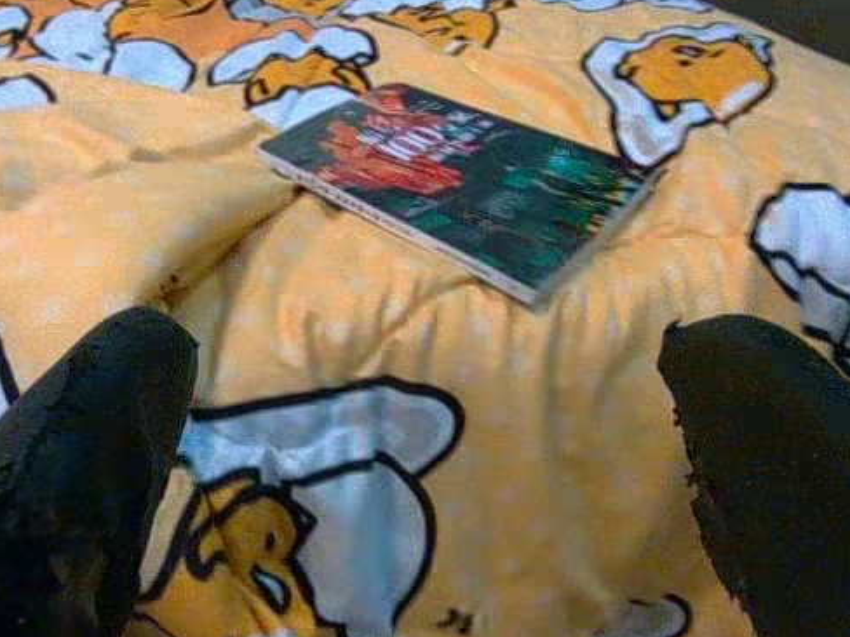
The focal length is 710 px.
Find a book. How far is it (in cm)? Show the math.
Position in the image: (460, 183)
Opposite edges: (284, 132), (593, 237)
Span in the image = √((593 - 284)² + (237 - 132)²) = 326 px
Actual span ≈ 19.6 cm
Depth = focal length · actual span / span in the image = 710 · 19.6 / 326 = 42.7 cm
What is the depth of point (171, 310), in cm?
31.4
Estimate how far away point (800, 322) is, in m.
0.37
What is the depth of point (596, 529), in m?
0.37
